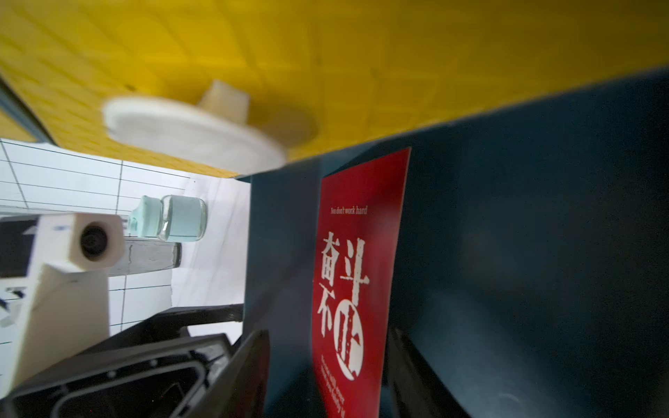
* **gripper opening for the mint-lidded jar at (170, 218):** 8 cm.
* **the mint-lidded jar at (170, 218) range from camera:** 40 cm.
